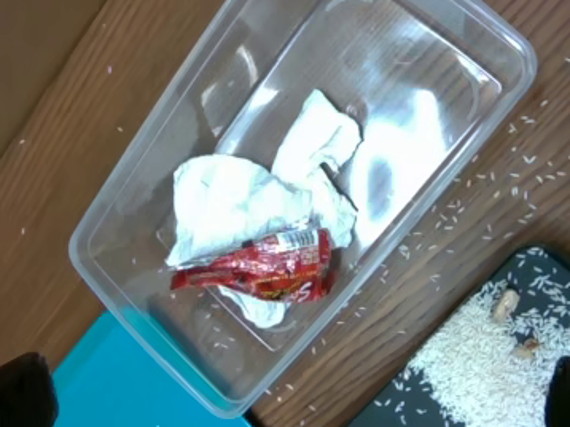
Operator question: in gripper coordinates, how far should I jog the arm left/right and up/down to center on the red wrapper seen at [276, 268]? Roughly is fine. 1 inch to the left, 6 inches down.
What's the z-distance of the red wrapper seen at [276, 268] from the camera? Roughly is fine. 16 inches.
